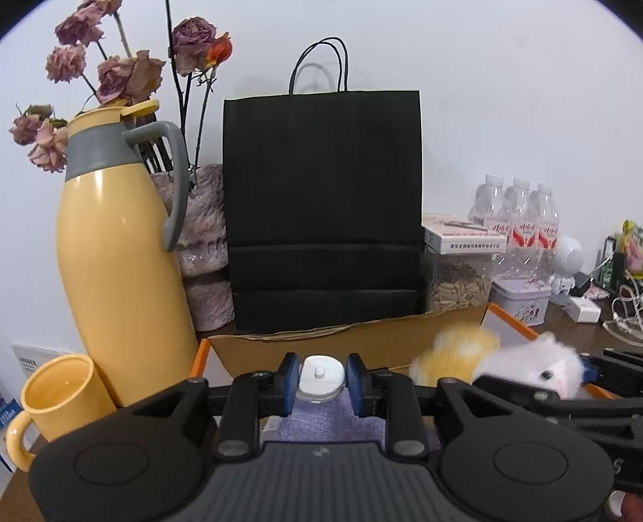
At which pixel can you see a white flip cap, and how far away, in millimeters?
(320, 377), 139 millimeters

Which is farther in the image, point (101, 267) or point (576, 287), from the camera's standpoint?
point (576, 287)

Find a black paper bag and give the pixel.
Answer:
[321, 208]

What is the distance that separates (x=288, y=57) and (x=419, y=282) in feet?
1.349

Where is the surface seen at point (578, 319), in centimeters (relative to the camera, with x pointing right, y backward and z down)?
(45.6, -38.4, 5.3)

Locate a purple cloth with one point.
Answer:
[329,422]

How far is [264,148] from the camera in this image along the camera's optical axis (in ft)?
1.111

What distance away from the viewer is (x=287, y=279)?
39.7cm

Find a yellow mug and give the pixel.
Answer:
[60, 398]

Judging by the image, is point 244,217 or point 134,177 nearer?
point 134,177

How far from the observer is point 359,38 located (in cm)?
35.3

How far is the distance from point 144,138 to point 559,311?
2.222 feet

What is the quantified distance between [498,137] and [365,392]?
529 mm

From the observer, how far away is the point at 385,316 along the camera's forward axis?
40.5 cm

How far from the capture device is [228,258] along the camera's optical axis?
15.17 inches

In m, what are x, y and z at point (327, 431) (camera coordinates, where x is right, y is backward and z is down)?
(0.003, -0.125, 0.064)

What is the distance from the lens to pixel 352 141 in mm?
331

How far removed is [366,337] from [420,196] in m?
0.185

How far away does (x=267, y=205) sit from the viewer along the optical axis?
364 millimetres

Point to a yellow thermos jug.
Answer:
[117, 261]

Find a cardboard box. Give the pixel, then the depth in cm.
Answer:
(321, 347), 30.4 cm

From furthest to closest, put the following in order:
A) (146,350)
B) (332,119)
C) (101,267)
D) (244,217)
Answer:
1. (244,217)
2. (332,119)
3. (146,350)
4. (101,267)

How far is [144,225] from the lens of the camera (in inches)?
9.41
